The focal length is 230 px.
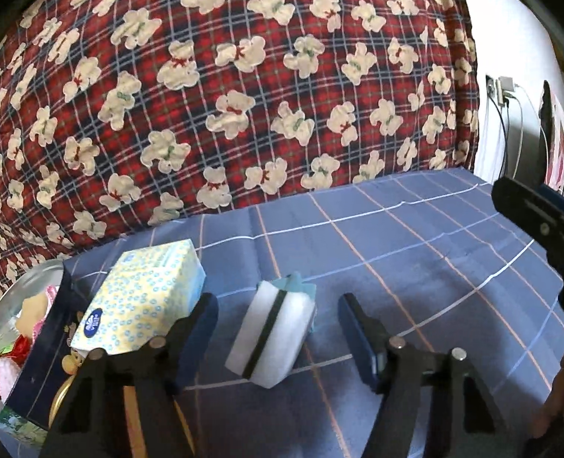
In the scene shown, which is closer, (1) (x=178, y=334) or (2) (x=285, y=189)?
(1) (x=178, y=334)

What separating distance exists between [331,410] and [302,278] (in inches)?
5.21

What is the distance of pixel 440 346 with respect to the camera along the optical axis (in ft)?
0.429

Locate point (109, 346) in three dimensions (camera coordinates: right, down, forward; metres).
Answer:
(-0.119, 0.079, 0.107)

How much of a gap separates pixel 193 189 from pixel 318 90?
261mm

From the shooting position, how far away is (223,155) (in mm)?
327

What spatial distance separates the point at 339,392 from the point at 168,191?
1.140ft

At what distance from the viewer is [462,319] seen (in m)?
0.143

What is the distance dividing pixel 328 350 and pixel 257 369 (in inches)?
3.03

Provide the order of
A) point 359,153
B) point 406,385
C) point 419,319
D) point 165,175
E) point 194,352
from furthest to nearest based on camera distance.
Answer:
point 359,153, point 165,175, point 419,319, point 194,352, point 406,385

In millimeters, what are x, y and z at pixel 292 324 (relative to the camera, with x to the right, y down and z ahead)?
(5, 47, 104)

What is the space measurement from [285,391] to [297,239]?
0.607 ft

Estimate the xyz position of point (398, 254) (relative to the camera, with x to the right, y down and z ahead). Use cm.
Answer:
(13.1, 2.8, 23.1)

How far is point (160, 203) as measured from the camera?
0.334 metres

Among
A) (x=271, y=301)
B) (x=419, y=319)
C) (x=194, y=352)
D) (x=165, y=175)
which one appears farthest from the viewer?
(x=165, y=175)

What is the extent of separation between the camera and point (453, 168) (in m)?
0.442

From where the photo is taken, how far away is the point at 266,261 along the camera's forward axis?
25.3cm

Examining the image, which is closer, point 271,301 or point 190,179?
point 271,301

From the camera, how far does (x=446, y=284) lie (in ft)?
0.595

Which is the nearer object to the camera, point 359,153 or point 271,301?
point 271,301

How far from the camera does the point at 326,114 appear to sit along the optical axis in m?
0.343

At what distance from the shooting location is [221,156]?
1.074ft

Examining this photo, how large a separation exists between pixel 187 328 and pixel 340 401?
0.114m
